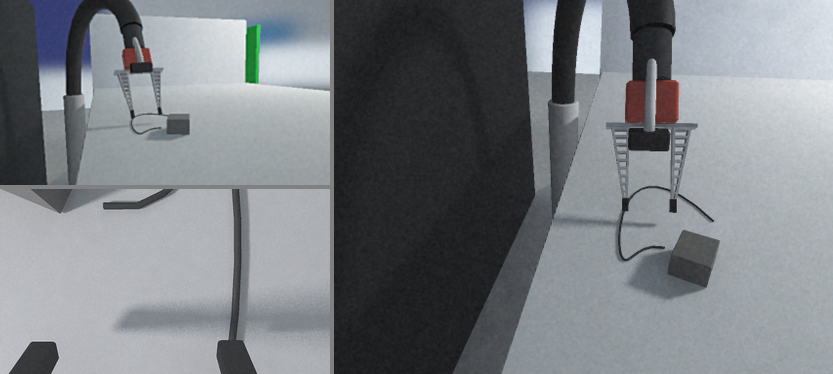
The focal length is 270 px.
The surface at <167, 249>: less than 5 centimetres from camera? no
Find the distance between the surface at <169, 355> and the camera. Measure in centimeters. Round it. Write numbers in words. twelve centimetres
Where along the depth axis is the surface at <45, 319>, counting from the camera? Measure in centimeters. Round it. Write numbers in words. twelve centimetres
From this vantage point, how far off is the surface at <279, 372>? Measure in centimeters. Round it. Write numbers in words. twelve centimetres
